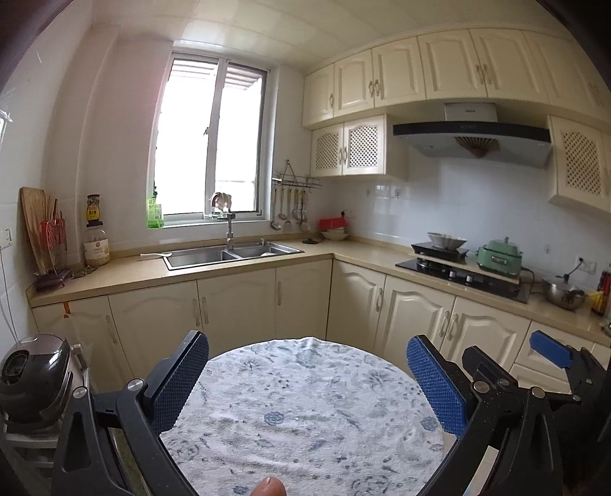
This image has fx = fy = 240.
dist the hob located at (458, 273) to the green pot located at (498, 255) (cm) ... 20.8
distance from camera to the L-shaped cream counter located at (237, 267) (cm) ... 110.8
the hob located at (458, 273) or the green pot located at (498, 255) nearer camera ... green pot
pixel (271, 440) z distance from camera (cm) ... 27.3
closest to lens, pixel (208, 252) or pixel (191, 266) ... pixel (191, 266)
pixel (358, 134) depth value (cm) ... 129.6
